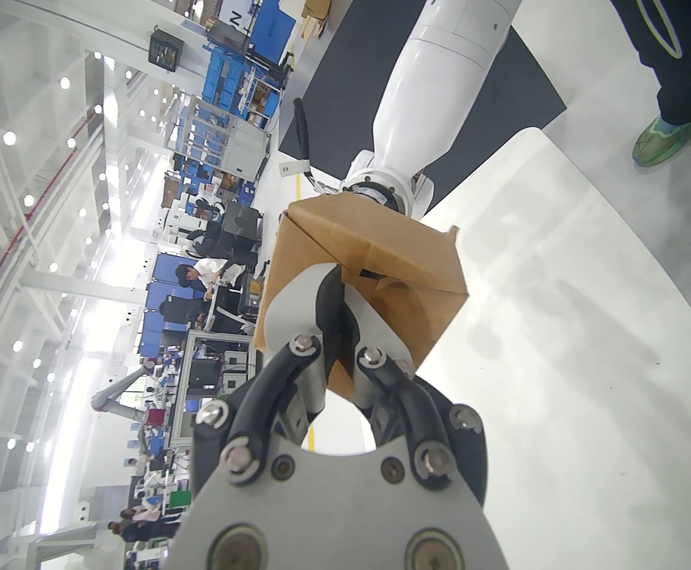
Does the spot at pixel 85,85 or the spot at pixel 138,185 sit farther from the camera? -> The spot at pixel 138,185 is deeper.
The spot at pixel 92,508 or the spot at pixel 118,167: which one is nearer the camera? -> It's the spot at pixel 92,508.
Give me the depth of the spot at pixel 61,253. -> 508 cm.
What distance separates the spot at pixel 85,165 from the camera? -> It's about 501 cm away.
Give me the direct distance from the spot at pixel 85,85 to the spot at pixel 198,138. -> Just about 229 cm.
Depth reading at the spot at pixel 198,138? -> Somewhere near 512 cm.
